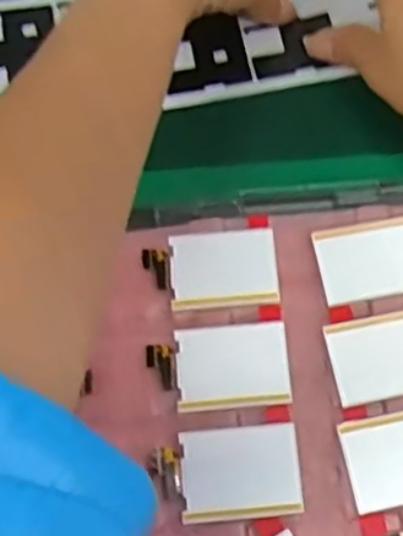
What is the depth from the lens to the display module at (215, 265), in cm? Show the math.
Edges: (166, 269), (276, 269)
Real size parallel to the image plane ≈ 4.8 cm
Size in the image = 276 − 166 = 110 px
Focal length ≈ 780 px
Depth = focal length × real size ÷ size in the image = 780 × 4.8 ÷ 110 = 34.0 cm
